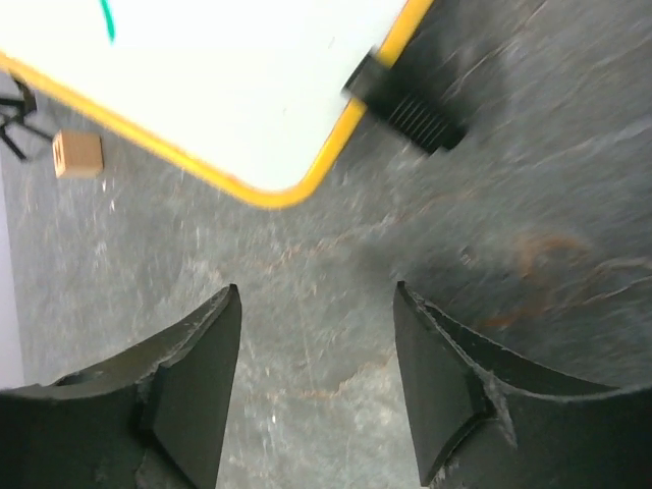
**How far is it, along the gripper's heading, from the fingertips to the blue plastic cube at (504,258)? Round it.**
I can't tell, because I don't see any blue plastic cube.

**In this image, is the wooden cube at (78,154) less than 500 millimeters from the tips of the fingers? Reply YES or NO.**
YES

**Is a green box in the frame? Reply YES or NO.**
NO

